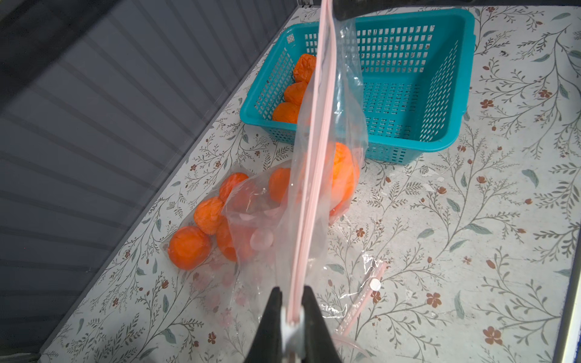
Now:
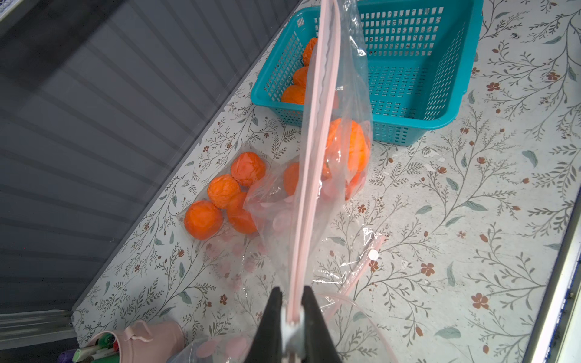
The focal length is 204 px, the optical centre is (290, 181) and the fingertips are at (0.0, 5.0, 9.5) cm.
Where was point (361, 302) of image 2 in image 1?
[364, 339]
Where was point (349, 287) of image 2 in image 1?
[350, 322]
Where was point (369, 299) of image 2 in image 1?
[372, 335]
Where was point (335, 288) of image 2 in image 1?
[335, 323]
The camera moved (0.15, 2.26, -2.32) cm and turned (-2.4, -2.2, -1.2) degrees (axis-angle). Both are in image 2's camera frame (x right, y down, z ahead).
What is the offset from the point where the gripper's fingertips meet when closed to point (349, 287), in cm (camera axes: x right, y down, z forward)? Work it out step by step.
Match in image 1: (350, 322)
Lens distortion: small, but non-square pixels can throw off triangulation
Estimated depth ≈ 32.1 cm
Right of the camera ≈ 9.3 cm
Down from the camera ≈ 15.7 cm
From the fingertips = (right, down, depth) − fingertips = (9.3, 15.7, 32.1) − (0.0, 5.0, 9.5) = (9.3, 10.7, 22.6) cm
Between the fingers? no
